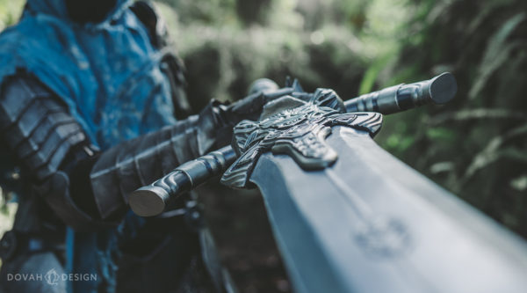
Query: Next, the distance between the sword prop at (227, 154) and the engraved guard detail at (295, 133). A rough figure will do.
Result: Taking depth into account, the sword prop at (227, 154) and the engraved guard detail at (295, 133) are 0.11 meters apart.
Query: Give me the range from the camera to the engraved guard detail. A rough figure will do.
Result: Seen from the camera, the engraved guard detail lies at a depth of 0.50 meters.
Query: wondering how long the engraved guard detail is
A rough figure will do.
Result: The longest visible dimension of the engraved guard detail is 0.21 meters.
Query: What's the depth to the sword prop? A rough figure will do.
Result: From the lens, the sword prop is about 0.57 meters away.
